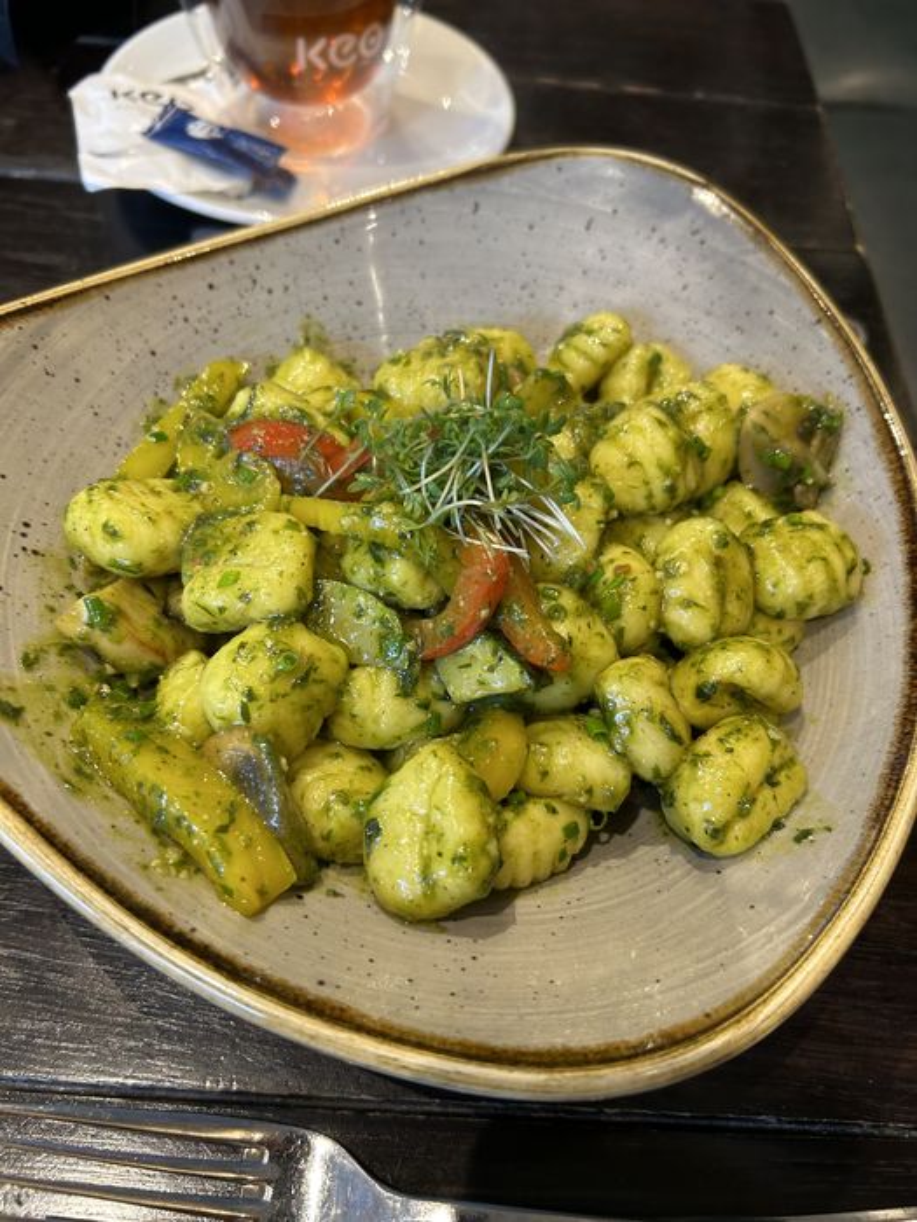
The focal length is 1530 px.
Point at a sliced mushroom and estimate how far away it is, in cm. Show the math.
Position in the image: (262, 789)
Endpoints: (226, 730), (315, 875)
Span in pixels = sqrt((315 - 226)^2 + (875 - 730)^2) = 170 px
Actual span ≈ 3.7 cm
Depth = focal length * actual span / span in pixels = 1530 * 3.7 / 170 = 33.3 cm
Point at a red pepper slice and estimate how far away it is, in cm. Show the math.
Position in the image: (301, 454)
Endpoints: (229, 430), (355, 472)
Span in pixels = sqrt((355 - 229)^2 + (472 - 430)^2) = 133 px
Actual span ≈ 3.3 cm
Depth = focal length * actual span / span in pixels = 1530 * 3.3 / 133 = 38.0 cm
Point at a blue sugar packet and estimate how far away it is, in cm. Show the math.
Position in the image: (222, 147)
Endpoints: (156, 117), (294, 178)
Span in pixels = sqrt((294 - 156)^2 + (178 - 117)^2) = 151 px
Actual span ≈ 5.0 cm
Depth = focal length * actual span / span in pixels = 1530 * 5.0 / 151 = 50.7 cm
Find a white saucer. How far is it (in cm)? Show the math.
Position in the image: (411, 142)
Endpoints: (103, 68), (512, 117)
Span in pixels = sqrt((512 - 103)^2 + (117 - 68)^2) = 412 px
Actual span ≈ 14.9 cm
Depth = focal length * actual span / span in pixels = 1530 * 14.9 / 412 = 55.3 cm
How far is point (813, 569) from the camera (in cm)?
37.7
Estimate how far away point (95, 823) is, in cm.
32.5
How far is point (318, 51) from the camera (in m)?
0.513
